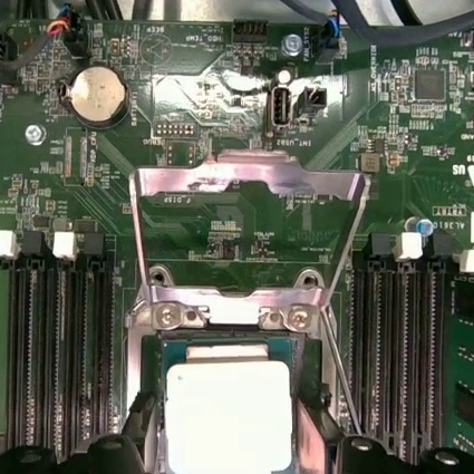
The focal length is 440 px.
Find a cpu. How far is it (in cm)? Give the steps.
Pixel: (228, 417)
Edge pixels: (164, 414), (292, 414)
Apparent size = 292 - 164 = 128 px
Real size: about 4.3 cm
Depth = focal length * real size / apparent size = 440 * 4.3 / 128 = 14.8 cm
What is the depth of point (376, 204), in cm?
16.4
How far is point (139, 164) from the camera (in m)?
0.165
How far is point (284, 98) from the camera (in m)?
0.152
